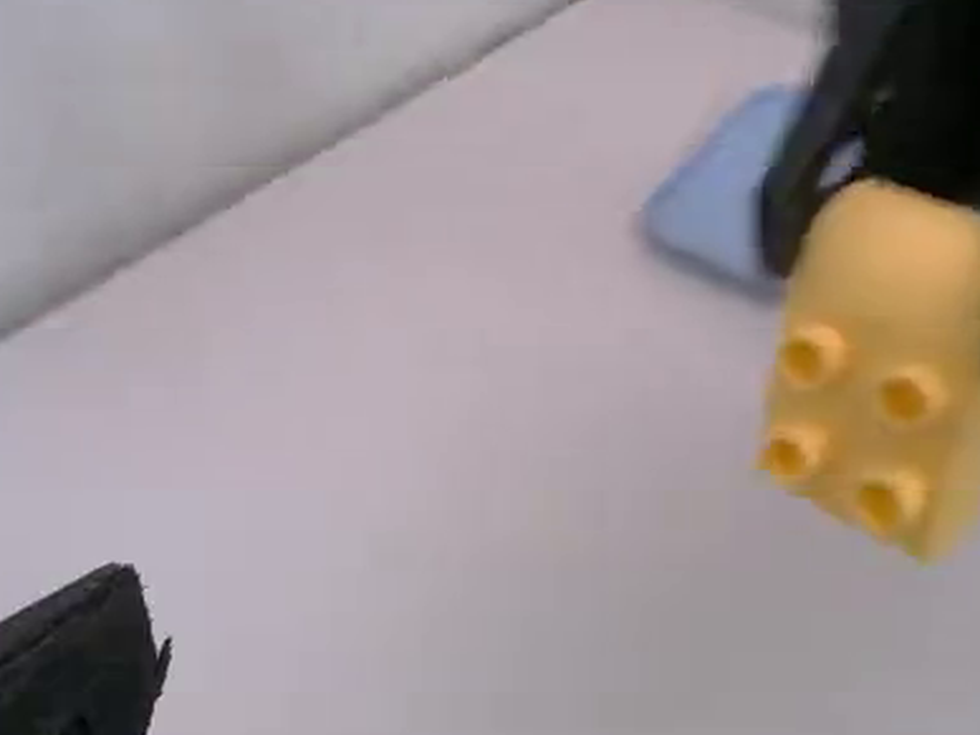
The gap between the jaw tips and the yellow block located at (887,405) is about 0.051 m.
